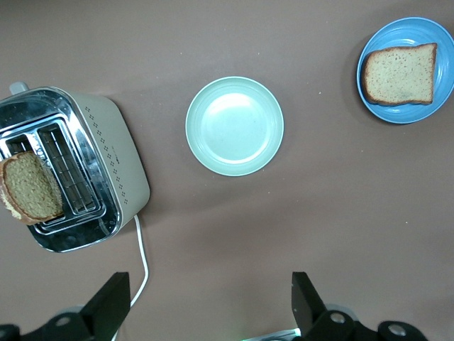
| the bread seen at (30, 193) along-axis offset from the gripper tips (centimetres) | 23.8 |
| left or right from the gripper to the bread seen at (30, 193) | left |
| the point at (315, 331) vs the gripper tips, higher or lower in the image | lower |
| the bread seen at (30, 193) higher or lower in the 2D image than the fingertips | higher |
